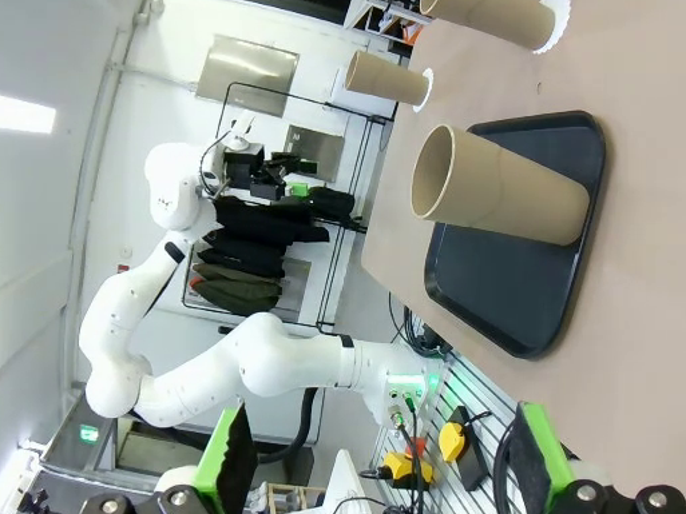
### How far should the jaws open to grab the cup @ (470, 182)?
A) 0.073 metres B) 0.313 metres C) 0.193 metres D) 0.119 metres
A

